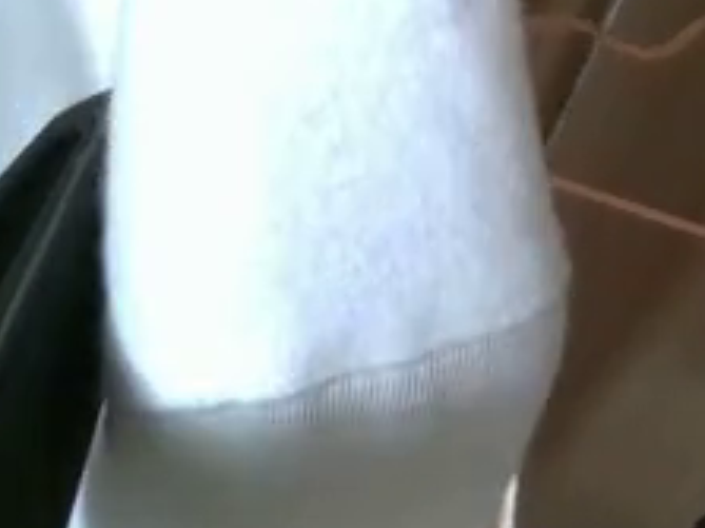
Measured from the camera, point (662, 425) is 103 cm away.
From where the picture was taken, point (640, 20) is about 81 cm away.
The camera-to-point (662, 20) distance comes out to 79 cm.
